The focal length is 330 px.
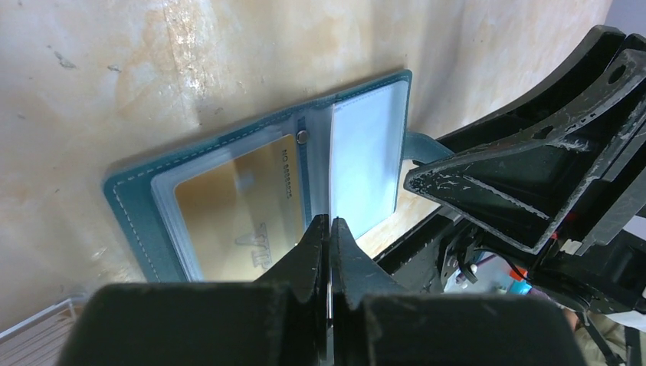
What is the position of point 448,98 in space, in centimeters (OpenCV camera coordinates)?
(9.0, -6.0, 23.5)

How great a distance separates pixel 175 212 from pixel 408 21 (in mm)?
149

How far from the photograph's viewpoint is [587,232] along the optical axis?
161mm

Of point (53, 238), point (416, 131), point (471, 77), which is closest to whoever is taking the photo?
point (53, 238)

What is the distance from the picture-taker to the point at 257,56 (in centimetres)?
12.6

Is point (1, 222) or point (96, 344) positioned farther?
point (1, 222)

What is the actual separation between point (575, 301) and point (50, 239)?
39.1cm

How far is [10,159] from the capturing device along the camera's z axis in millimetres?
91

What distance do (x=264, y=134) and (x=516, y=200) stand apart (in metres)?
0.135

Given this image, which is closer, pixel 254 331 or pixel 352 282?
pixel 254 331

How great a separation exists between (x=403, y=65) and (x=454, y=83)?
6.6 cm

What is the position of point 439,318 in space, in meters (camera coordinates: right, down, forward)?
(0.011, 0.013, 0.031)

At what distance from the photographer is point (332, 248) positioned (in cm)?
10.4

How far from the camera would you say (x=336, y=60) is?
0.152m

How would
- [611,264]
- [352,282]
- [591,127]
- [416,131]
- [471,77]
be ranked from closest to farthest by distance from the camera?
1. [352,282]
2. [591,127]
3. [416,131]
4. [471,77]
5. [611,264]

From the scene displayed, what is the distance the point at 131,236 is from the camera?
12.1 cm

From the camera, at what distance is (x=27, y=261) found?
10.3 centimetres

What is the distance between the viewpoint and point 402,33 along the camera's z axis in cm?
17.5

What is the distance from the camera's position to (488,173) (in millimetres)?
177

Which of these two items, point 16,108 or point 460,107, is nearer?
point 16,108

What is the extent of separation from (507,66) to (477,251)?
0.230 meters

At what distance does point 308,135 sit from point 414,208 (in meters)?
0.150

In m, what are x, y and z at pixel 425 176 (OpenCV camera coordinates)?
(0.061, -0.004, 0.194)
